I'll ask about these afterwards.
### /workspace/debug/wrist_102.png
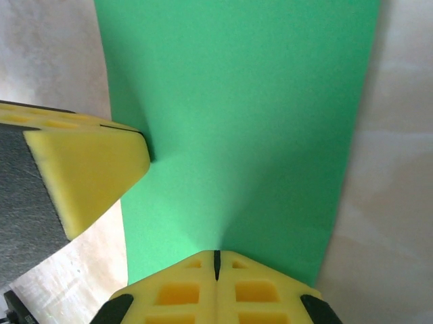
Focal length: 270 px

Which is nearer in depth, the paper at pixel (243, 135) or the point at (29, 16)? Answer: paper at pixel (243, 135)
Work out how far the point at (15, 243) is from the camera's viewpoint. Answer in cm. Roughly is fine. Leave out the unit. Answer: 8
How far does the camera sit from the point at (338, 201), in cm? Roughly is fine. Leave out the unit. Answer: 7
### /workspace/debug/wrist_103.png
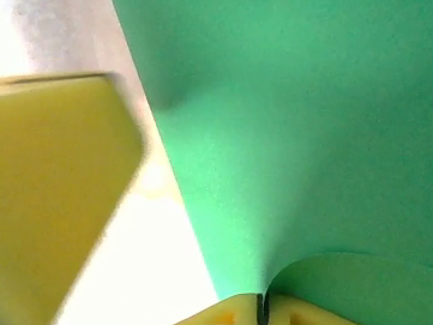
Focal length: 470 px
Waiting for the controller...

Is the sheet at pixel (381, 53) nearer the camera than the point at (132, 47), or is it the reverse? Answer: sheet at pixel (381, 53)
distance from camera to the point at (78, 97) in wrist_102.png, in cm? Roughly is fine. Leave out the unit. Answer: 13
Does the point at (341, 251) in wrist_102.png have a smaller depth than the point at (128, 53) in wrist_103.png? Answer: yes
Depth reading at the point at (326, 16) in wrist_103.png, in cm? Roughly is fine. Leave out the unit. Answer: 6
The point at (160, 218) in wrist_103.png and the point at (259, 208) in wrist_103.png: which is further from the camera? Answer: point at (160, 218) in wrist_103.png
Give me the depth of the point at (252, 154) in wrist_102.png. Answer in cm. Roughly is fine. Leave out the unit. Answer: 8
